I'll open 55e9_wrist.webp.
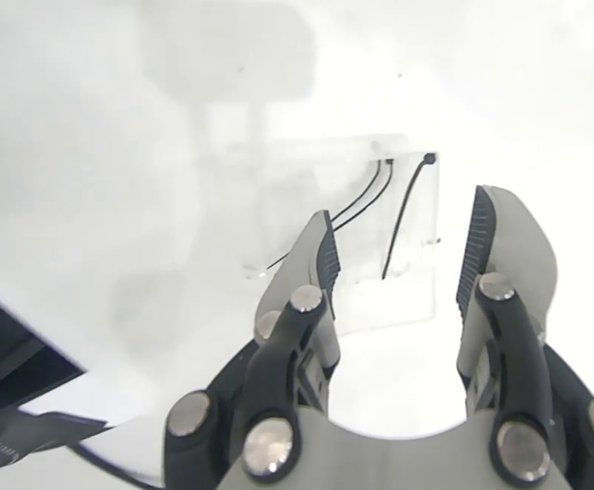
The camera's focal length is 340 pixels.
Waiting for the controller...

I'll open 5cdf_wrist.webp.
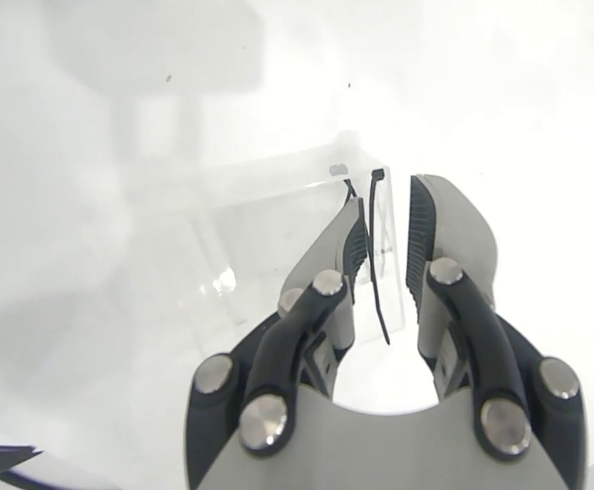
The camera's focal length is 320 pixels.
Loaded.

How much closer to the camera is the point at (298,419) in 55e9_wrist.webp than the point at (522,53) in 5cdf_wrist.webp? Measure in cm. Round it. 7 cm
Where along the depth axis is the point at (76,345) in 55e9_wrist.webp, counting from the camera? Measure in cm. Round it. 23 cm
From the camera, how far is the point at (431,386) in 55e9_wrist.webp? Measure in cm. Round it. 25 cm
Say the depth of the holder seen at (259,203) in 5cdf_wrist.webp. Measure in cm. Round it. 17 cm
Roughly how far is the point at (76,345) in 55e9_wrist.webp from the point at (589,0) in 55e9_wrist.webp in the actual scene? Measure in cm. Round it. 33 cm
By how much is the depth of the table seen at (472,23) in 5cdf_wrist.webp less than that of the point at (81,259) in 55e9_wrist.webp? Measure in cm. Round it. 7 cm
